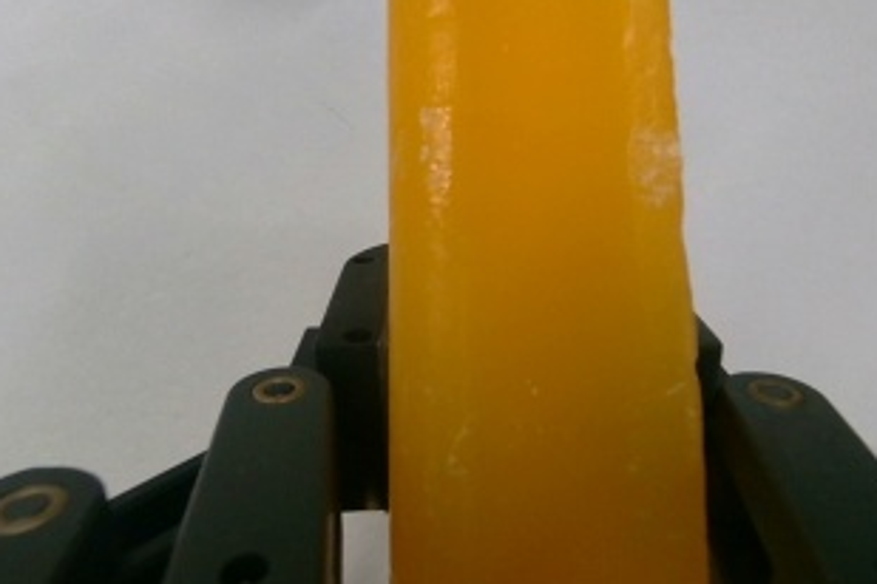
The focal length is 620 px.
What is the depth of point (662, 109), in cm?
7.5
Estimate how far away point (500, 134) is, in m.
0.073
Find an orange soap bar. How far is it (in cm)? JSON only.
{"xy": [546, 412], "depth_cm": 6.9}
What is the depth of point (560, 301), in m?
0.071
